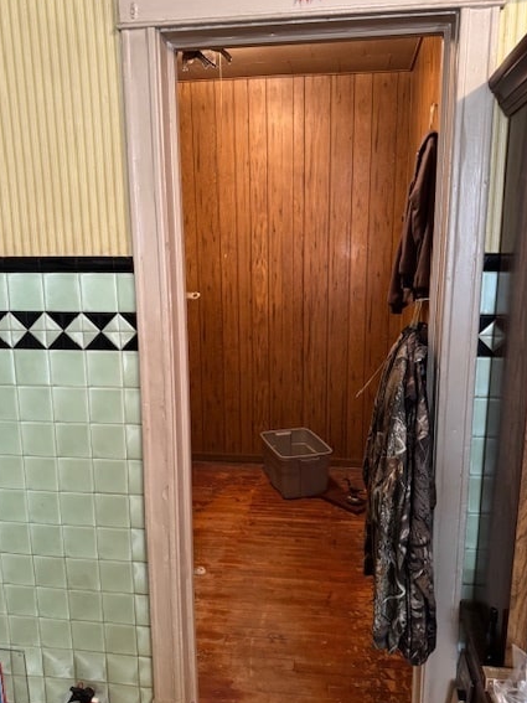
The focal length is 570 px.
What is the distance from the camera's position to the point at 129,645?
5.79 feet

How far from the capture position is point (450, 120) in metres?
1.36

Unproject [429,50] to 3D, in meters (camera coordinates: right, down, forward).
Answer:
(0.77, -1.40, 2.66)

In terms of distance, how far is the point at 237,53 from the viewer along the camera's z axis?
326cm

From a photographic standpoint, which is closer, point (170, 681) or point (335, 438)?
point (170, 681)

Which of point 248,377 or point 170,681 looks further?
point 248,377

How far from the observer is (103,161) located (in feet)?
4.99

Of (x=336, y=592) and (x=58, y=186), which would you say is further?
(x=336, y=592)

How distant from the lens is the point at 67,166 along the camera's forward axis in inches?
60.6

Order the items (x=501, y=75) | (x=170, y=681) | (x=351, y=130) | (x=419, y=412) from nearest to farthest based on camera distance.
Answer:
(x=501, y=75), (x=419, y=412), (x=170, y=681), (x=351, y=130)

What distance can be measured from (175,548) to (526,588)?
95 cm

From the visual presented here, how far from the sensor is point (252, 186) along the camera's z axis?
383cm

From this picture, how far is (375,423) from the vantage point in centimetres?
173

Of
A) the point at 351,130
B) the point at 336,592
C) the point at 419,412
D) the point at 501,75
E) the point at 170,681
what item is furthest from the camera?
the point at 351,130

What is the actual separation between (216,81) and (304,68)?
1.96ft

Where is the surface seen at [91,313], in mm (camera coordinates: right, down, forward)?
(-482, -107, 1604)

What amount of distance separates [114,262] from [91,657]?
124 centimetres

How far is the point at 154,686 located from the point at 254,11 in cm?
192

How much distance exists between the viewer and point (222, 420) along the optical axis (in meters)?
4.15

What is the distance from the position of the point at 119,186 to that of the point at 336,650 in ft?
6.34

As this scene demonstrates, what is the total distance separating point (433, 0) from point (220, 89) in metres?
2.68

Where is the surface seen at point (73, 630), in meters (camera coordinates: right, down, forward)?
(-0.60, 0.88, 1.79)

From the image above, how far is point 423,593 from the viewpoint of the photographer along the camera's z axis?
4.80 feet
